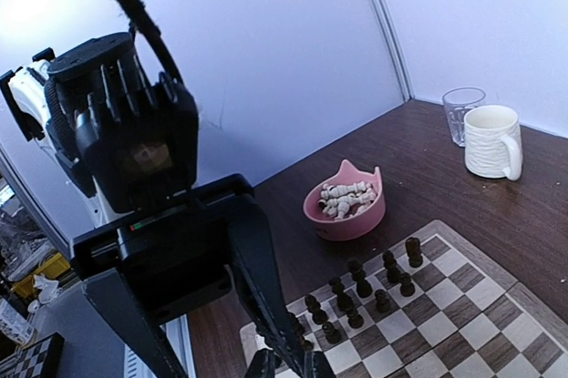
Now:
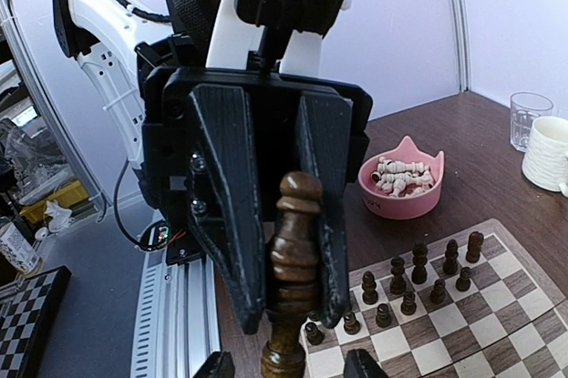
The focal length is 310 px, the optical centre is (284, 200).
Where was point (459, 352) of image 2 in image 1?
[409, 355]
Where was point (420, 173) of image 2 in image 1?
[363, 191]
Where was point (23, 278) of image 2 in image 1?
[21, 349]
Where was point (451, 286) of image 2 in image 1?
[396, 293]
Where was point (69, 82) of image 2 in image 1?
[36, 161]
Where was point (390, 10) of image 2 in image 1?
[319, 40]
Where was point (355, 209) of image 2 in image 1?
[306, 238]
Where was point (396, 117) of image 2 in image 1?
[342, 141]
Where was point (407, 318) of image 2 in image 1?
[356, 331]
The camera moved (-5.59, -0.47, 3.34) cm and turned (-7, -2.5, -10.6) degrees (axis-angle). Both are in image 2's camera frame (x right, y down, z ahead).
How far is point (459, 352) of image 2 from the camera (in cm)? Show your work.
Same point in image 1: (409, 355)
Lens distortion: too large to triangulate
Depth: about 22.3 cm
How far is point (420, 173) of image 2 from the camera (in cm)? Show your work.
Same point in image 1: (363, 191)
Lens distortion: too large to triangulate
Depth: about 44.5 cm
